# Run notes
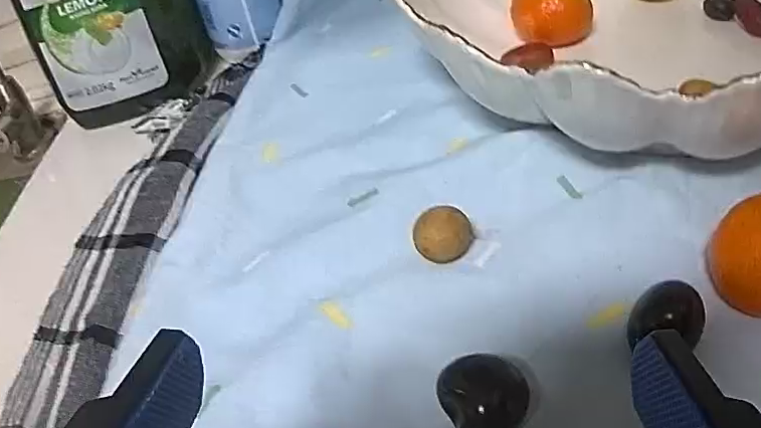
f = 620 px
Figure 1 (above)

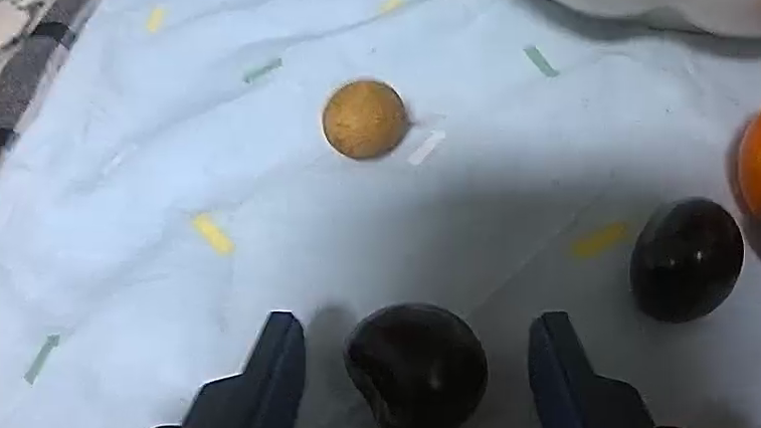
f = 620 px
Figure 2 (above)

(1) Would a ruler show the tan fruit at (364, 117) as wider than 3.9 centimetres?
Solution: No.
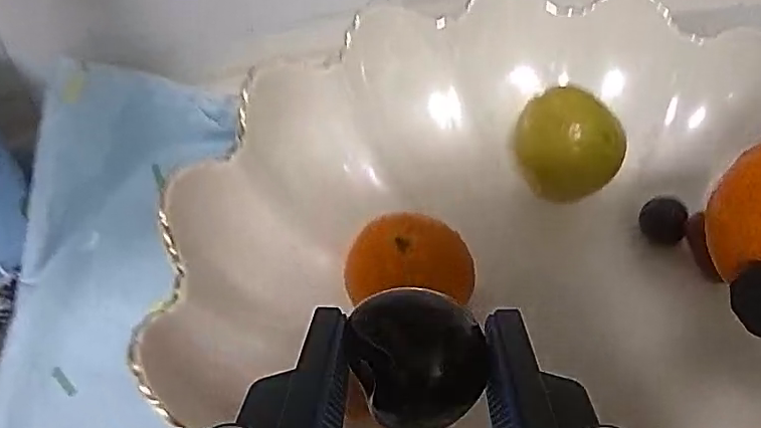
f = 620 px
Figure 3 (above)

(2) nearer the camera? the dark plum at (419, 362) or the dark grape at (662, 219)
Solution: dark plum
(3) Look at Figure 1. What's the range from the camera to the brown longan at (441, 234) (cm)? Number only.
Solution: 23.4
